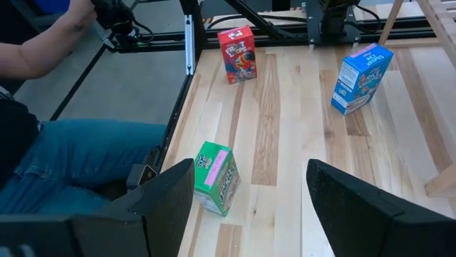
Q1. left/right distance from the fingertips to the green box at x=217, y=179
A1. left 28 mm

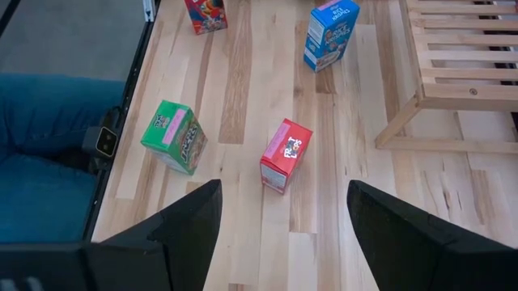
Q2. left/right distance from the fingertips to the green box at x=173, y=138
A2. left 132 mm

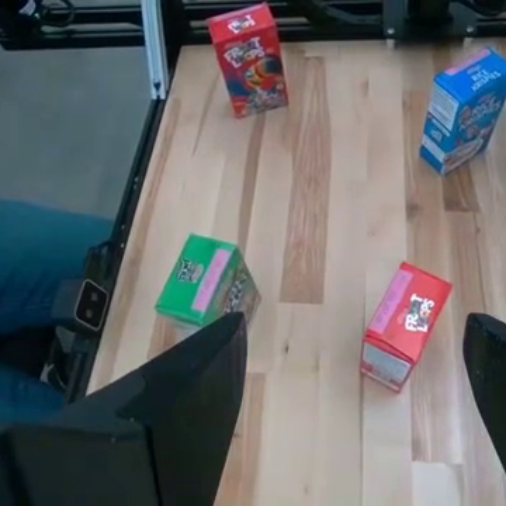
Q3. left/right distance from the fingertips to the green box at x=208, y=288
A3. left 97 mm

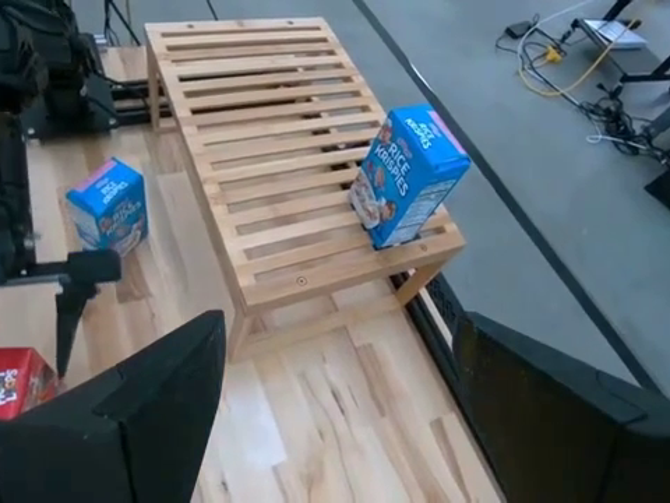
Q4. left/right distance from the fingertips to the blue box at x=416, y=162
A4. right 88 mm

